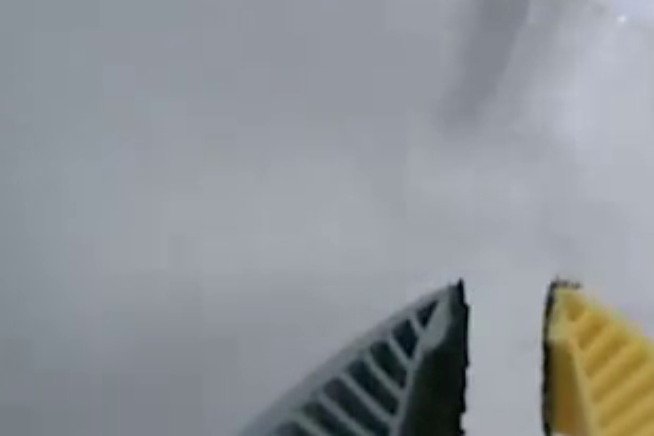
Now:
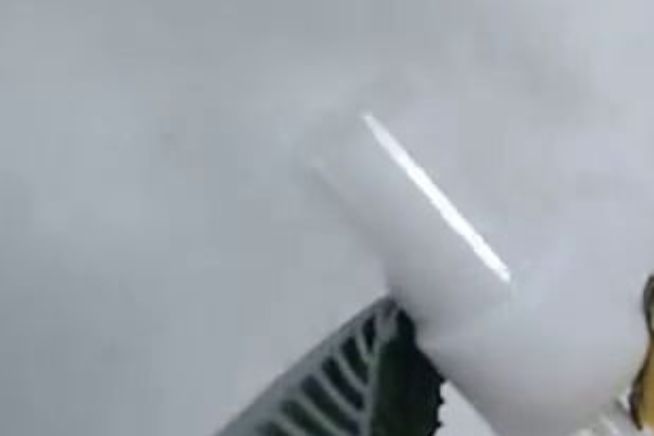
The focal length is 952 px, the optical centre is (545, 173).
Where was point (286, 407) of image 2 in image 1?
on the gripper
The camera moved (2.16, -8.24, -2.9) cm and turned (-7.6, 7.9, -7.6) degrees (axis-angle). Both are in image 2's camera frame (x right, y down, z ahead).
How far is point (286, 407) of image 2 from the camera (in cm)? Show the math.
Same point in image 1: it moves with the camera, so can't triangulate
Depth ≈ 10.3 cm
